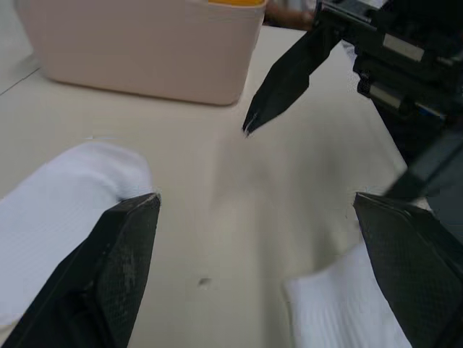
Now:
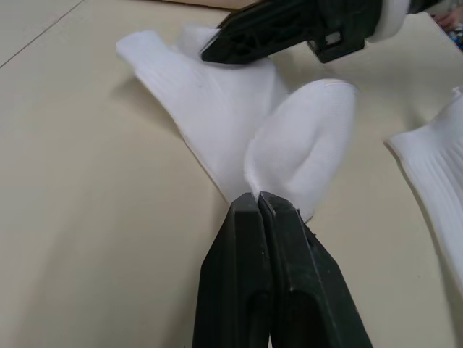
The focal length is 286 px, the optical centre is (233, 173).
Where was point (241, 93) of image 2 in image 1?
hidden
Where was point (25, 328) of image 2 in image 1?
out of view
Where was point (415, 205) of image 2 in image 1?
out of view
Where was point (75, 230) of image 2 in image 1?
out of view
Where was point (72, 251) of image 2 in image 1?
out of view
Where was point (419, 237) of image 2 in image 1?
out of view
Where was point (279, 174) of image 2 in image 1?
out of view
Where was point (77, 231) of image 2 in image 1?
out of view
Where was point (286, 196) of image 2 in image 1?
out of view
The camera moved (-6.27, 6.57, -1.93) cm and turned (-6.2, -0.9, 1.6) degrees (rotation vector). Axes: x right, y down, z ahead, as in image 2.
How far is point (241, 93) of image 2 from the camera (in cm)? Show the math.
Same point in image 1: hidden, so can't triangulate
Depth by eye: about 17.6 cm
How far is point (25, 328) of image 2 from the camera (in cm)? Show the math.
Same point in image 1: out of view, so can't triangulate
Depth by eye: about 10.8 cm
